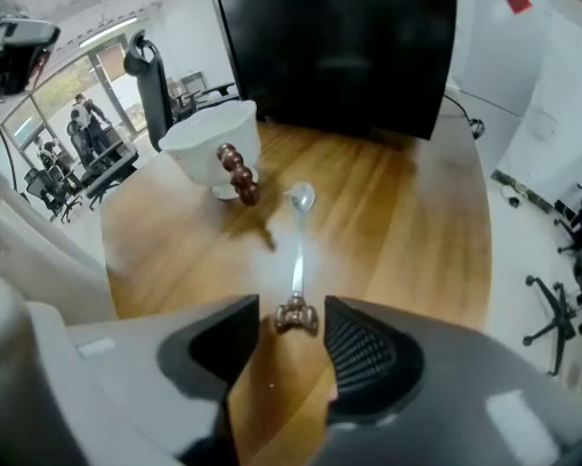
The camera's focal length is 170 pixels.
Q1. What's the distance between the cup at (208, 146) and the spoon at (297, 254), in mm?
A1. 117 mm

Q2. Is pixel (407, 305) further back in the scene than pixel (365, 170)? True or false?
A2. False

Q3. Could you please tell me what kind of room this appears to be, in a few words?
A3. An office or workspace

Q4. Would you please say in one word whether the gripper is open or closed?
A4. Open

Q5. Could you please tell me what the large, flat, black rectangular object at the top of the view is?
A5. It looks like a monitor or television screen.

